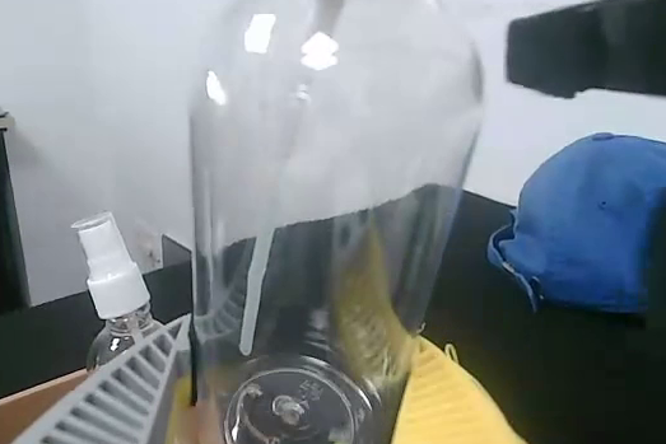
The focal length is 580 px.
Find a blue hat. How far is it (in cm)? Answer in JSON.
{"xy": [572, 247], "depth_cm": 50.7}
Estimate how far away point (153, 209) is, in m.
1.646
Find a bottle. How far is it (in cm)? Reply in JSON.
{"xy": [336, 103], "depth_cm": 8.0}
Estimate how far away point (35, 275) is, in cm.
194.9
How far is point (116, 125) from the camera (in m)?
1.710
